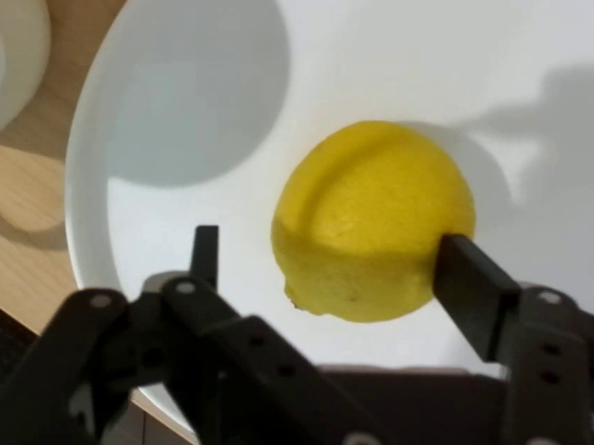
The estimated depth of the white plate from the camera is 20.3 centimetres.
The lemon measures 5.9 centimetres across.
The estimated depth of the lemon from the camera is 17.2 centimetres.
